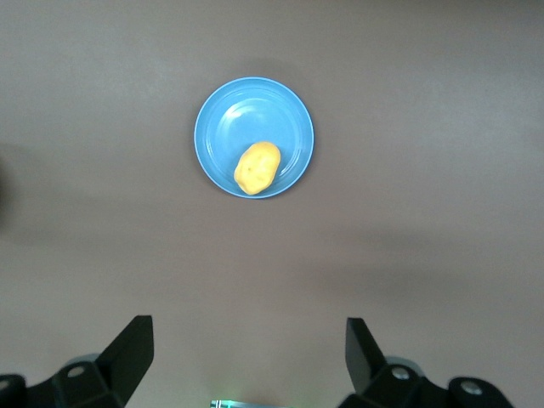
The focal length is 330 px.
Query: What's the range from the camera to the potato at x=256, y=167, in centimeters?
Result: 52.9 centimeters
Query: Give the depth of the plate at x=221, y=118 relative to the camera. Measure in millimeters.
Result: 559 millimeters
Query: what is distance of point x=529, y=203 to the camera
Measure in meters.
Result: 0.596 meters
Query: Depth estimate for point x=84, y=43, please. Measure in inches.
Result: 21.4 inches
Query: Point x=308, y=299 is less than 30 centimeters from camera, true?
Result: No
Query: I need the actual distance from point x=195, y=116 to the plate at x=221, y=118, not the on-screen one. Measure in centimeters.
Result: 4.8 centimeters
